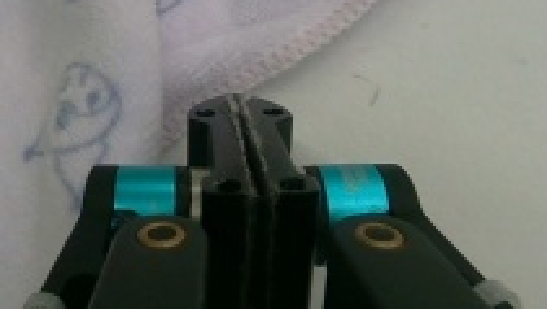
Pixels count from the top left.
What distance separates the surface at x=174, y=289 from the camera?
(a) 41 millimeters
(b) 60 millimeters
b

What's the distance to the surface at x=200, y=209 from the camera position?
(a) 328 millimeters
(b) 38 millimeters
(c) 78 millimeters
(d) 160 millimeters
c

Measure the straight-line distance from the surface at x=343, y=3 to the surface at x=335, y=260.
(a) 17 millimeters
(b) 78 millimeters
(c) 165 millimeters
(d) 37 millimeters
b

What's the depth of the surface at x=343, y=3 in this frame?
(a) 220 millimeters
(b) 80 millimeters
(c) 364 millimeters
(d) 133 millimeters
d

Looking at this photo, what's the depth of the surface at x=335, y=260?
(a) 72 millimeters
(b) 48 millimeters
a

